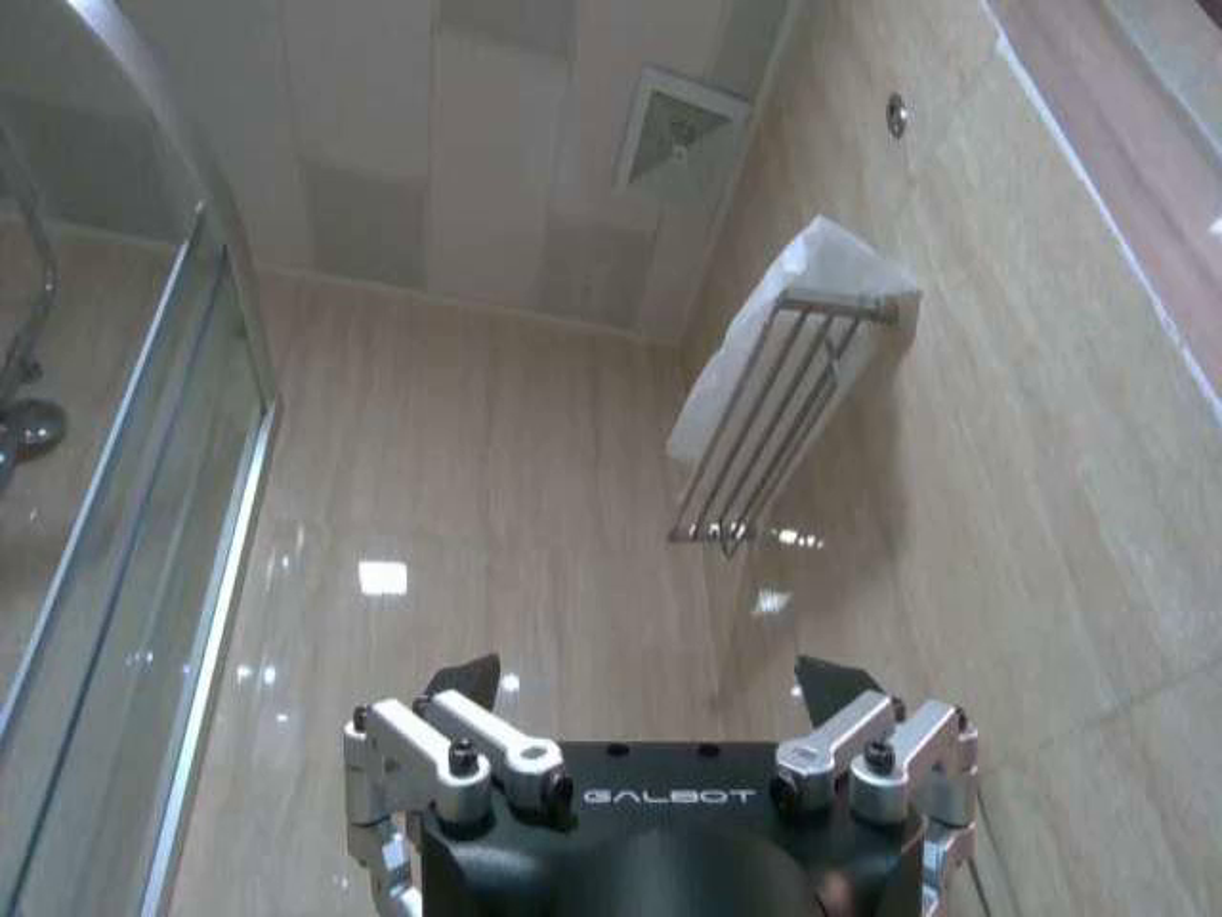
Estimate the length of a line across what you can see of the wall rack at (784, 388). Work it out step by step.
Physical span ≈ 55.4 cm
Edge pixels: (683, 541), (846, 296)
Span in the image = sqrt((846 - 683)^2 + (541 - 296)^2) = 294 px
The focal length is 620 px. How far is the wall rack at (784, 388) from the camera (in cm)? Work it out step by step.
Depth = focal length * physical span / span in the image = 620 * 55.4 / 294 = 116.8 cm
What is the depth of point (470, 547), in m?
1.515
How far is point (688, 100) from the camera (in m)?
1.476
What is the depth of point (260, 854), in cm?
113.7
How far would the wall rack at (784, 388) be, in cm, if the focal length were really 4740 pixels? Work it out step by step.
Depth = focal length * physical span / span in the image = 4740 * 55.4 / 294 = 893.2 cm
